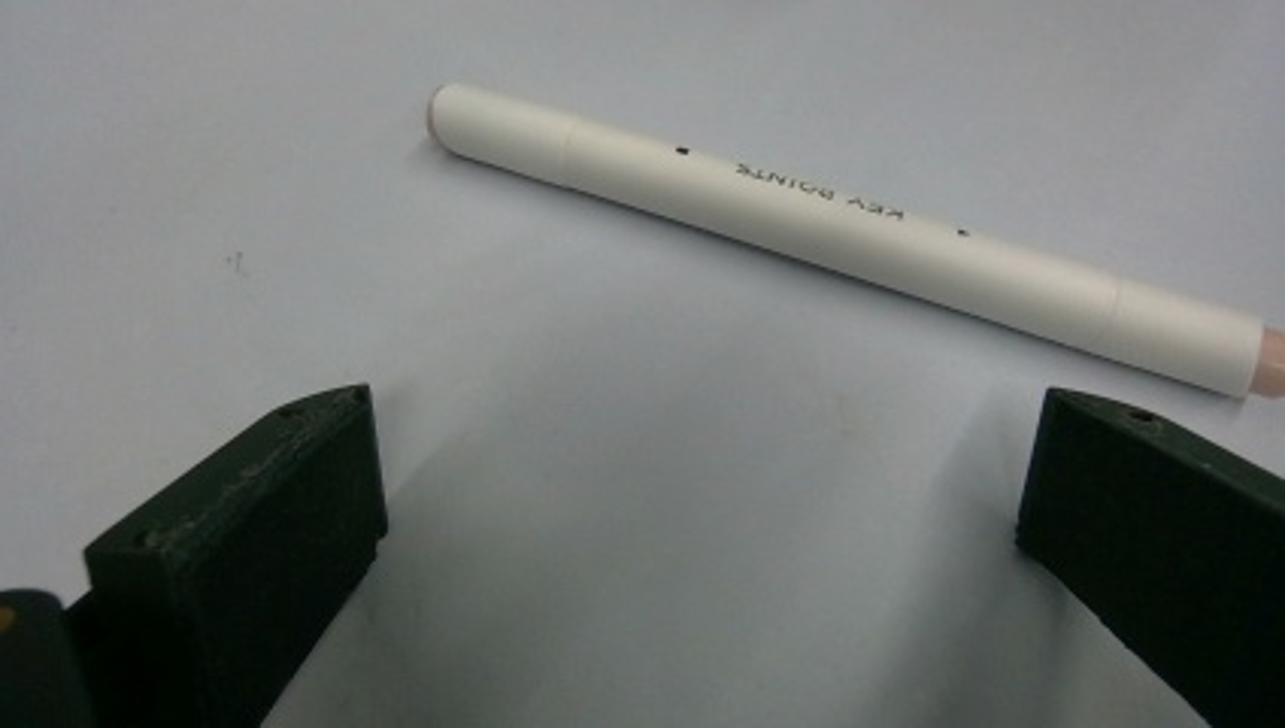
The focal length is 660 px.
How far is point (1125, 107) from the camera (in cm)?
13.7
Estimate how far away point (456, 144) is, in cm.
12.3
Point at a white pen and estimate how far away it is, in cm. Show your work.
Location: (847, 235)
Edge pixels: (848, 274), (870, 202)
Span in the image = √((870 - 848)² + (274 - 202)²) = 75 px
Physical span ≈ 1.3 cm
Depth = focal length × physical span / span in the image = 660 × 1.3 / 75 = 11.4 cm
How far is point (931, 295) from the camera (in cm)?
11.1
